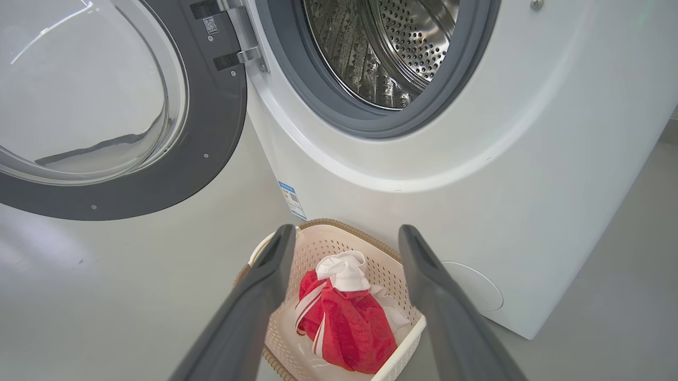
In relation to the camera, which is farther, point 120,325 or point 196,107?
point 120,325

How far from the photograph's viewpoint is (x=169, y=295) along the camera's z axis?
63.5 centimetres

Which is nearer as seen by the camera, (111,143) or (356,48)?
(111,143)

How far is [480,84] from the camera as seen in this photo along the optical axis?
9.80 inches

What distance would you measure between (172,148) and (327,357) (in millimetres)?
426

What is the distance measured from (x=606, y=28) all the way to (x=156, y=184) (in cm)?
59.4

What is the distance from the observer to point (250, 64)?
0.454m

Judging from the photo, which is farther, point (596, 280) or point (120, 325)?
point (120, 325)

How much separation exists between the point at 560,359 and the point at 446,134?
40.0cm

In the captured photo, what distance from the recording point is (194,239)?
31.23 inches

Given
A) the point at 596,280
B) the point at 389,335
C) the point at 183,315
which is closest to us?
the point at 389,335

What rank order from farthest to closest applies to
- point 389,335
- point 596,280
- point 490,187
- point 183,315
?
point 183,315 → point 596,280 → point 389,335 → point 490,187

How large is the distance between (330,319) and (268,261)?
301mm

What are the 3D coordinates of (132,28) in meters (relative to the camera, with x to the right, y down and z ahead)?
(-0.271, -0.242, 0.329)

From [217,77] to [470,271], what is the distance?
505 millimetres

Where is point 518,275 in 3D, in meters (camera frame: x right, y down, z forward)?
(0.235, 0.083, 0.329)

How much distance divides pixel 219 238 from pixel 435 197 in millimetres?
653

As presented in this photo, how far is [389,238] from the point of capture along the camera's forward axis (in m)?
0.475

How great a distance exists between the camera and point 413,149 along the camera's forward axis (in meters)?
0.348

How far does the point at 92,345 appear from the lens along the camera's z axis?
555mm

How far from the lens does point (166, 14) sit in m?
0.353

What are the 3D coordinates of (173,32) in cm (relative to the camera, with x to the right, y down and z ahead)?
(-23.8, -26.1, 36.7)

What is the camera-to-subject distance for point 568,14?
17.6cm
